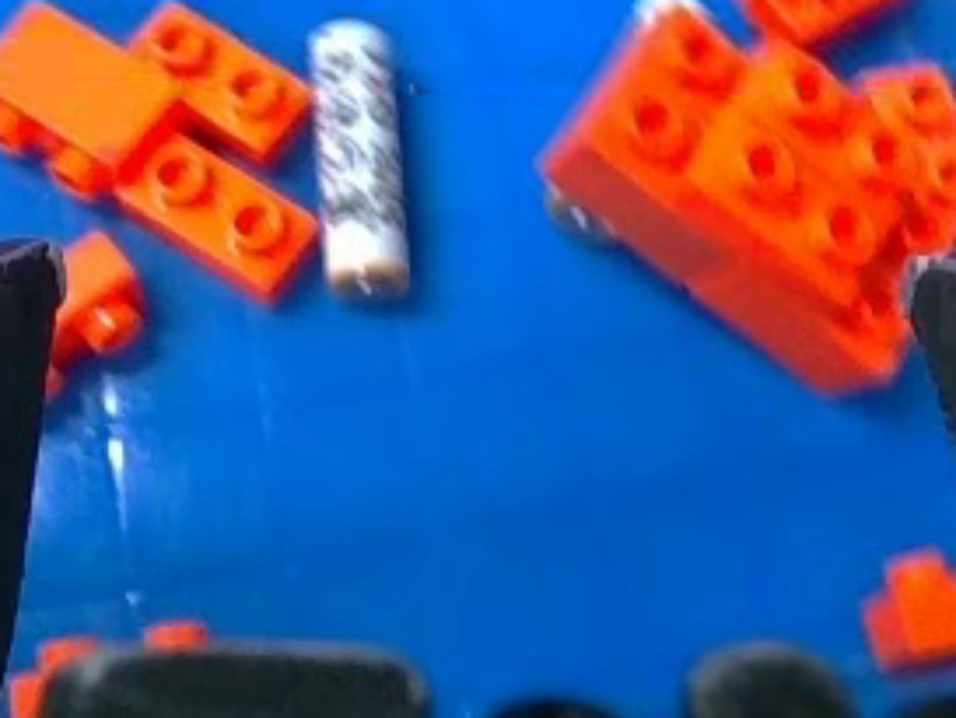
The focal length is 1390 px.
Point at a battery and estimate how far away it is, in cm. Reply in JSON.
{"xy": [351, 54], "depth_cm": 23.5}
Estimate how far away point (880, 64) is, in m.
0.252
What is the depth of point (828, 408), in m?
0.229
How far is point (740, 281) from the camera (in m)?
0.215
